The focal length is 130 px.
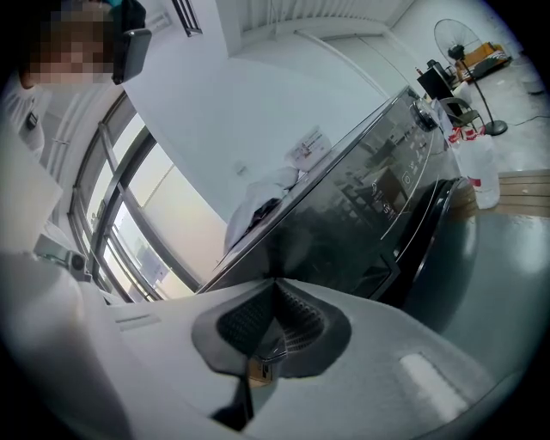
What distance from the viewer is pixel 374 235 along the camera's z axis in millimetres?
117

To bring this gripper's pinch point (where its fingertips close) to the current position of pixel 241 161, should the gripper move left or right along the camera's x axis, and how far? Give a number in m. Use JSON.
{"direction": "left", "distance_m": 0.251}

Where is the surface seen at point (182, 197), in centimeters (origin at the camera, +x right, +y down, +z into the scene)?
(-101.1, -21.4, 125.1)

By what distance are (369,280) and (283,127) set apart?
1.136 metres

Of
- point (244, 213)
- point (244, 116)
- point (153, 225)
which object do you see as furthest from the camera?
point (153, 225)

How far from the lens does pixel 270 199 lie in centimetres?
28.4

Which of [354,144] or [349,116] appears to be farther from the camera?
[349,116]

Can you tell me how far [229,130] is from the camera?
2.993 ft

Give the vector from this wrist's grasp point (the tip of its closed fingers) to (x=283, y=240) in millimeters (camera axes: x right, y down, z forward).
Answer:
(15, -32, 10)

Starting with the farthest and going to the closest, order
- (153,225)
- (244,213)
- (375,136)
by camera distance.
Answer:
(153,225) → (244,213) → (375,136)

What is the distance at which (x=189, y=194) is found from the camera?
1.252 m

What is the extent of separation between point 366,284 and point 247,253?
0.444 feet

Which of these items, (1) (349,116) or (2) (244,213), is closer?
(2) (244,213)

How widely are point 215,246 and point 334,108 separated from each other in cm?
182.8

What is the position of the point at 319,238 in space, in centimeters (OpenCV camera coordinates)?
(4.2, 2.0, 11.7)

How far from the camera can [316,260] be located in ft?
0.386

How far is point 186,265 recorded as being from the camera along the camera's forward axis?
131.8cm

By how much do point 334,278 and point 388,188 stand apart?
115 millimetres

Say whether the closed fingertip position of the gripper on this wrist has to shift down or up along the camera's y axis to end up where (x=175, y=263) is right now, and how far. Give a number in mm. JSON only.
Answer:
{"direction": "down", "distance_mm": 503}

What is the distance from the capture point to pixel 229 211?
3.199 ft

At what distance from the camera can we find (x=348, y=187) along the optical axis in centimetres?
11.5

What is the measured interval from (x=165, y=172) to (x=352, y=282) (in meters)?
1.851

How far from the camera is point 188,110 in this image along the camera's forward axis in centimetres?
87.1

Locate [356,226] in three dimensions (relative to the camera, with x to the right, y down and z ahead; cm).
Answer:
(8.1, 1.0, 11.7)

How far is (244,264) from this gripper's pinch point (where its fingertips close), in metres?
0.025

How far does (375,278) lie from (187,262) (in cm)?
171.5

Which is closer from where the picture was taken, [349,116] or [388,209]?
[388,209]
